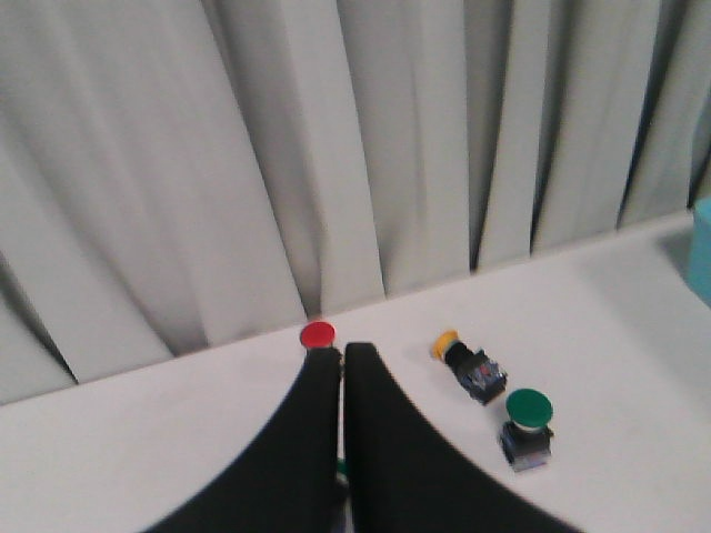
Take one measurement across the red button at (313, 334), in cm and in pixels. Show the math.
True span ≈ 3.6 cm
Edges: (300, 334), (334, 334)
Span in the image = 334 - 300 = 34 px
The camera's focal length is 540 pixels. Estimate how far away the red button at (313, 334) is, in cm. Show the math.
Depth = focal length × true span / span in the image = 540 × 3.6 / 34 = 57.2 cm
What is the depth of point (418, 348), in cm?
63.3
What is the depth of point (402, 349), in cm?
63.5
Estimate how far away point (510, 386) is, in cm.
57.7
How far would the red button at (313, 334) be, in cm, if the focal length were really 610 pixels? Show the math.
Depth = focal length × true span / span in the image = 610 × 3.6 / 34 = 64.6 cm
